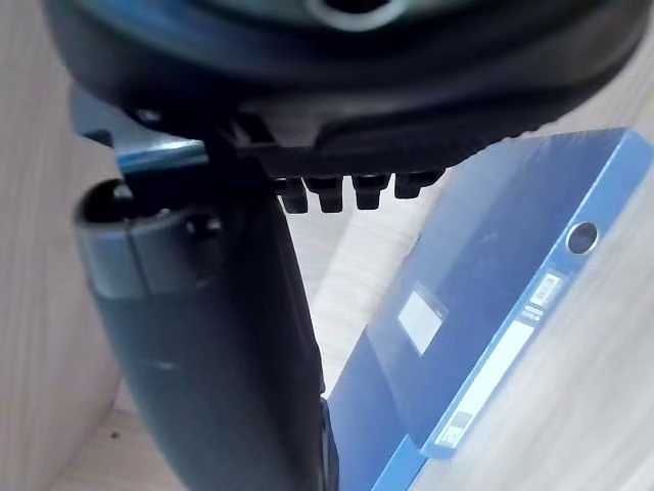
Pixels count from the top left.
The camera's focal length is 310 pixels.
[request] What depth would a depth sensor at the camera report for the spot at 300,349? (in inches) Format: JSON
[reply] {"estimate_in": 2.7}
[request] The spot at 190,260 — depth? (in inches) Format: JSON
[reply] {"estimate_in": 1.9}
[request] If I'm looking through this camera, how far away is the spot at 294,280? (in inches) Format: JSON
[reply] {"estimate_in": 2.8}
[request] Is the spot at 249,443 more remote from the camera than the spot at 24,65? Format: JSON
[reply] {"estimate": false}
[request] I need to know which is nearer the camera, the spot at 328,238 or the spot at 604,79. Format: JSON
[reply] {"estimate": "spot at 604,79"}
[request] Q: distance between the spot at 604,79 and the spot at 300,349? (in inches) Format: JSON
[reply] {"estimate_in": 2.9}
